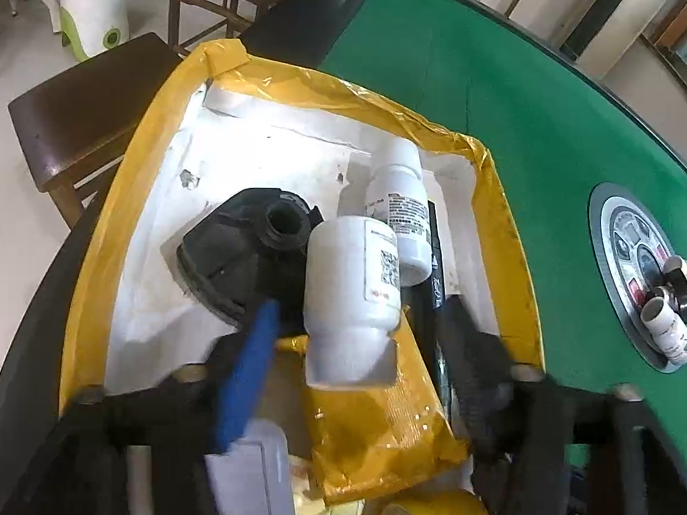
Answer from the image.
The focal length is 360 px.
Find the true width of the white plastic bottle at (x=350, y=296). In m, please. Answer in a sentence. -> It's about 0.03 m across.
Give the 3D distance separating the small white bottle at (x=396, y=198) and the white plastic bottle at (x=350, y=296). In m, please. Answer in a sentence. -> It's about 0.08 m.
